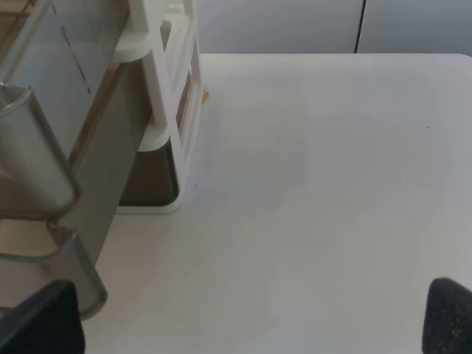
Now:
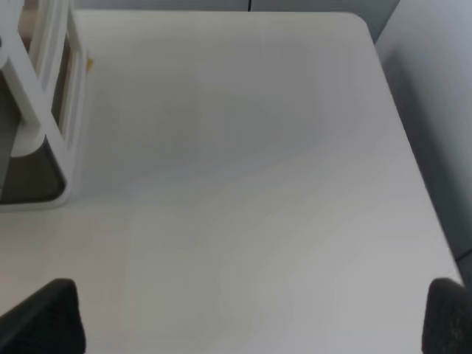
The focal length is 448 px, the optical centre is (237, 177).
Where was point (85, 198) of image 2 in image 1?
[195, 207]
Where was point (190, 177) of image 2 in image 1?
[298, 195]
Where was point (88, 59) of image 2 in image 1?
[205, 92]
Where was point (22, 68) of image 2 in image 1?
[159, 65]
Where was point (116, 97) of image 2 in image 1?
[228, 123]
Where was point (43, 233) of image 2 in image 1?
[155, 236]
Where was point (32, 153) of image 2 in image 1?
[156, 150]
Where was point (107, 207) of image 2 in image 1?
[215, 217]
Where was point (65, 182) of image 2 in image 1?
[178, 190]
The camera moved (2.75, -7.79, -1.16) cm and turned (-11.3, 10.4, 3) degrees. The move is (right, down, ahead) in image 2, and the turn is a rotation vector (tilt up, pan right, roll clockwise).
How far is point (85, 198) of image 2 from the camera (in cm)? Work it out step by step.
In image 1: (195, 207)
Lens distortion: small
Without the rotation = (195, 207) rotated by (11.3, -10.4, -3) degrees = (109, 122)
Disparity in y = 122 - 198 = -76 px
Pixels from centre = 122 - 177 = -55 px
Depth = (focal length * move down - pixels from centre * move ahead) / disparity = (448 * (-7.79) - (-55) * (-1.16)) / (-76) = (-3489.92 - 63.8) / (-76) = -3553.72 / (-76) = 46.8 cm
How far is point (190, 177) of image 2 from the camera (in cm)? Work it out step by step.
In image 1: (298, 195)
Lens distortion: small
Without the rotation = (298, 195) rotated by (11.3, -10.4, -3) degrees = (215, 105)
Disparity in y = 105 - 177 = -72 px
Pixels from centre = 105 - 177 = -72 px
Depth = (focal length * move down - pixels from centre * move ahead) / disparity = (448 * (-7.79) - (-72) * (-1.16)) / (-72) = (-3489.92 - 83.52) / (-72) = -3573.44 / (-72) = 49.6 cm
